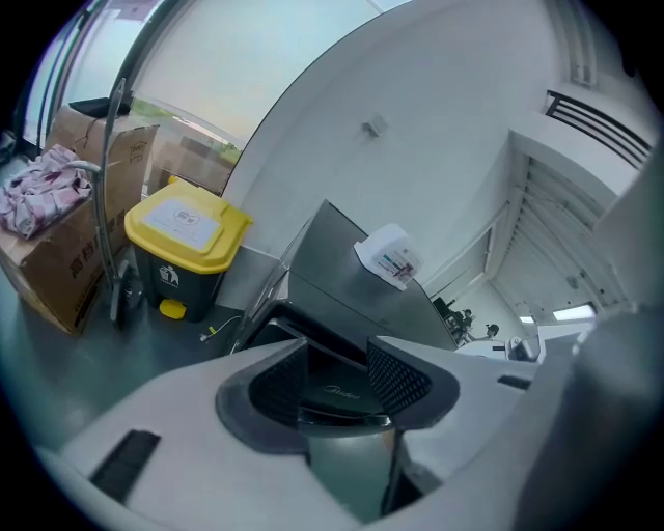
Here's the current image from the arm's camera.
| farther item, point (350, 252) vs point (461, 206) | Point (461, 206). |
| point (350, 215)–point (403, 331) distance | 74 cm. |
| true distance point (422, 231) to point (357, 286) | 121 cm. |
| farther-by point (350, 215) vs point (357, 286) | 64 cm. |
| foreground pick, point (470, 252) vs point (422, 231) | Point (422, 231). |
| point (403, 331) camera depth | 21 cm. |
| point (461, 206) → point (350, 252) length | 145 cm. |
